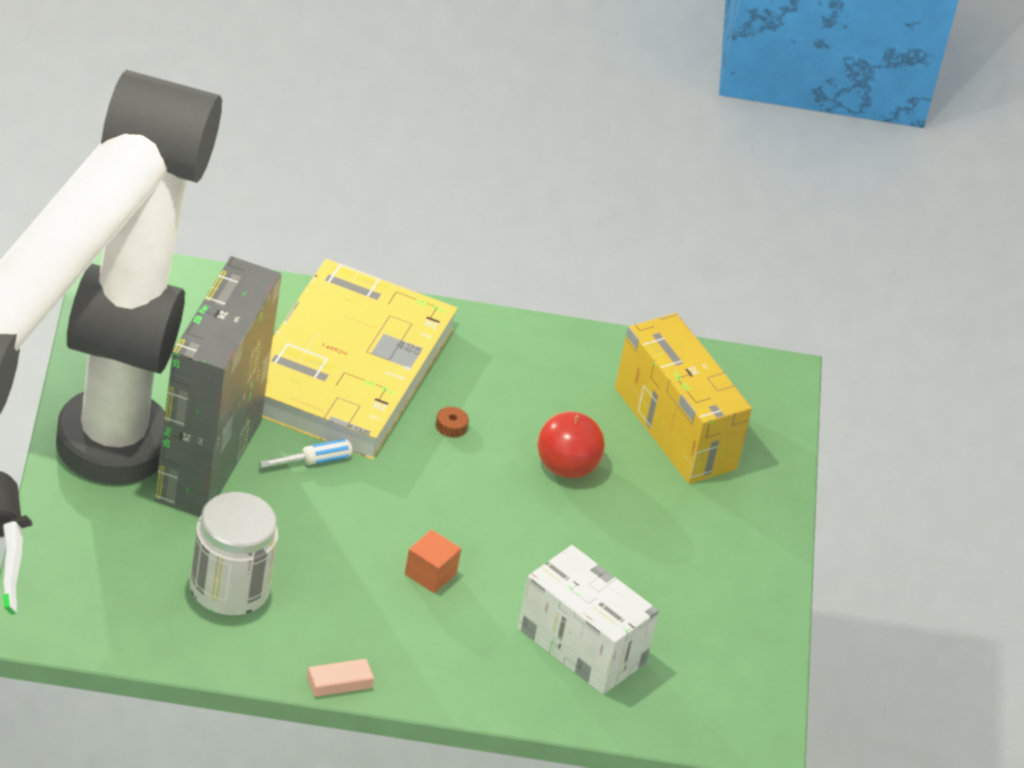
**Question:** Calculate the distance from the block near (340, 677) to the book near (352, 357).
[a] 0.8 ft
[b] 2.8 ft
[c] 1.5 ft
**Answer:** [c]

**Question:** Can you estimate how far the screwdriver near (315, 454) is from the gear near (452, 422)?
[a] 0.4 ft
[b] 0.8 ft
[c] 1.2 ft
[d] 0.5 ft
**Answer:** [d]

**Question:** Along the viewing direction, how far away is the screwdriver near (315, 454)?
[a] 7.1 ft
[b] 15.4 ft
**Answer:** [b]

**Question:** Let me check the distance from the spot at pixel (148, 466) to the spot at pixel (731, 650).
[a] 7.7 ft
[b] 2.1 ft
[c] 4.1 ft
[d] 14.6 ft
**Answer:** [b]

**Question:** Estimate depth: the block near (340, 677).
[a] 7.6 ft
[b] 14.6 ft
**Answer:** [b]

**Question:** Tell me whether the gear near (452, 422) is closer to the camera than the spot at pixel (895, 284).
[a] Yes
[b] No
**Answer:** [a]

